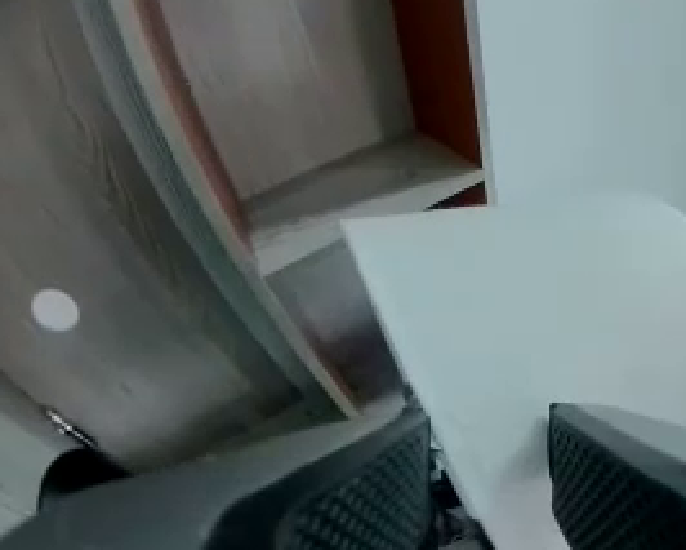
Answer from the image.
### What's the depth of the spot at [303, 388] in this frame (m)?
The depth is 0.58 metres.

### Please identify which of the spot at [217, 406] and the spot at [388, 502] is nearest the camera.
The spot at [388, 502] is closer.

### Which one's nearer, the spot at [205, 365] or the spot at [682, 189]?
the spot at [205, 365]

